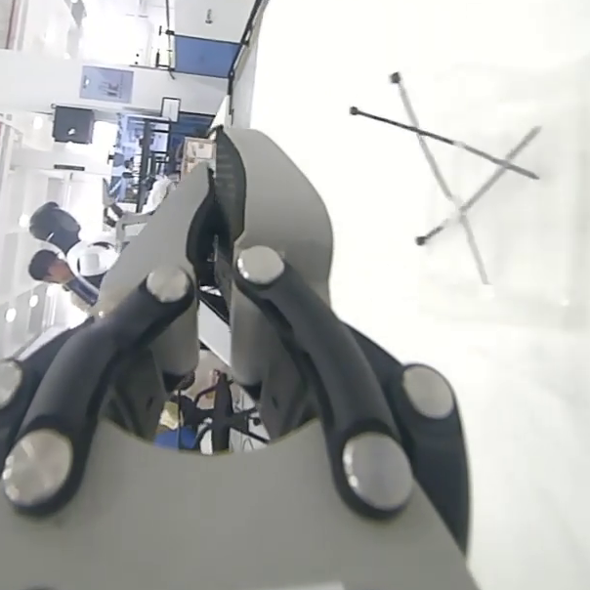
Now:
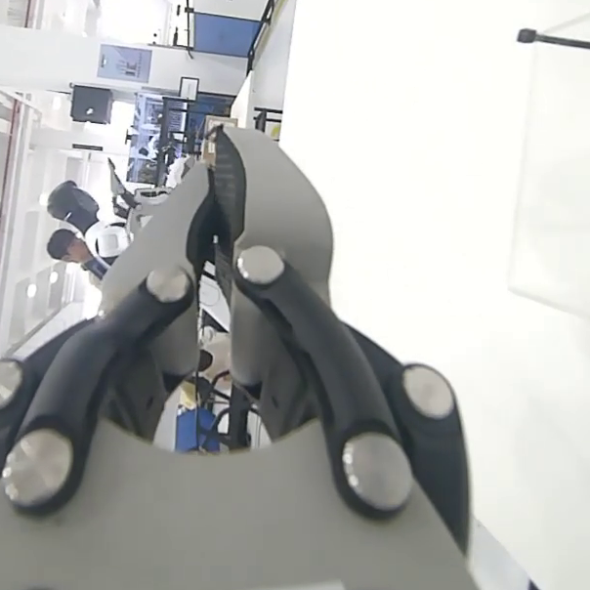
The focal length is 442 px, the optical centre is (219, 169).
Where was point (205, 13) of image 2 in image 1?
[186, 35]
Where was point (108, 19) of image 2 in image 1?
[90, 39]
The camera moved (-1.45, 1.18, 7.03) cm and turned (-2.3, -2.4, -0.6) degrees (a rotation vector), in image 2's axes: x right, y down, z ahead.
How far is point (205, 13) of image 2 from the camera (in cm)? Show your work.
Match in image 1: (186, 35)
Lens distortion: small
With the camera's turn undone = (186, 35) rotated by (2.3, 2.4, 0.6) degrees = (206, 15)
Shift in y = 15 - 13 = 2 px, too small to triangulate
Depth ≈ 561.4 cm
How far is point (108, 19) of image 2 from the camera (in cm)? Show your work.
Match in image 1: (90, 39)
Lens distortion: small
With the camera's turn undone = (90, 39) rotated by (2.3, 2.4, 0.6) degrees = (110, 20)
Shift in x = 110 - 108 = 2 px, too small to triangulate
Depth ≈ 629.9 cm
